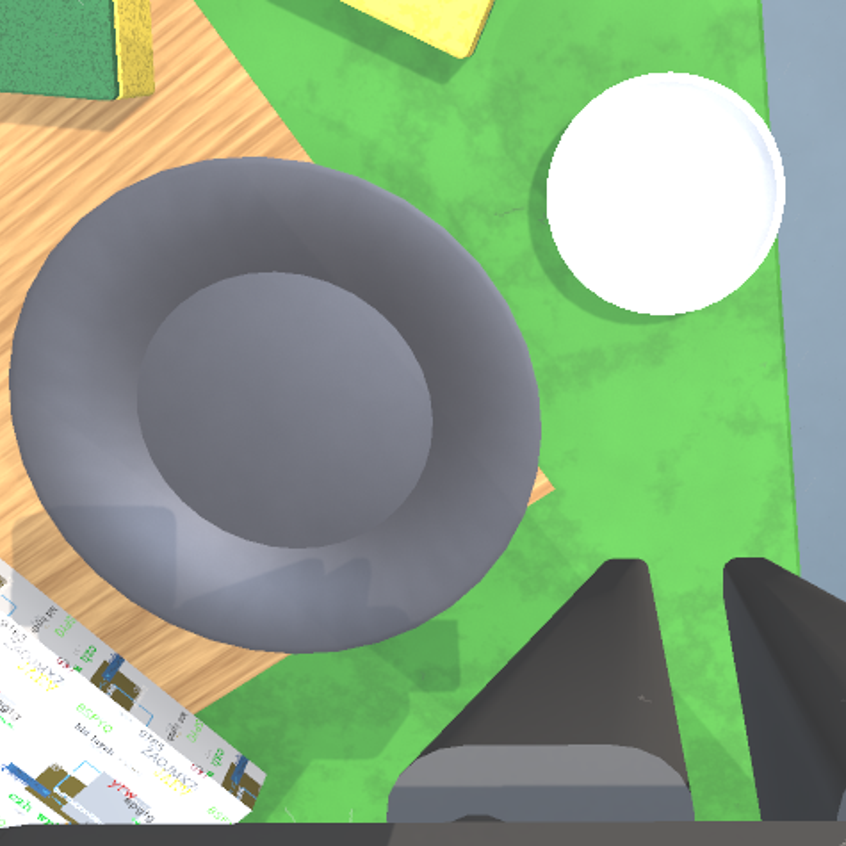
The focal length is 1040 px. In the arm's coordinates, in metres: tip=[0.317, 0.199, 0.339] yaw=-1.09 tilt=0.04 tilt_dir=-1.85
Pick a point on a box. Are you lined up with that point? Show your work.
Box: at (16, 715)
Going straight down, the gripper lands at: (599, 207)
Gap right in the image ≈ -0.253 m
Gap up in the image ≈ -0.210 m
Image right, in the arm's axes = (cos(yaw), sin(yaw)) = (cos(-1.09), sin(-1.09)) = (0.462, -0.887)
Image up, in the arm's axes = (-sin(yaw), cos(yaw)) = (0.887, 0.462)
Move = gap right × image right + gap up × image up = -0.253 × (0.462, -0.887) + (-0.210) × (0.887, 0.462) = (-0.303, 0.127) m
Goal = tip + move = (0.317, 0.199) + (-0.303, 0.127) = (0.014, 0.326) m
Distance to move = √((-0.303)² + 0.127²) = 0.329 m
Lined up (within 0.02 m)? 0.329 ≥ 0.02, so no
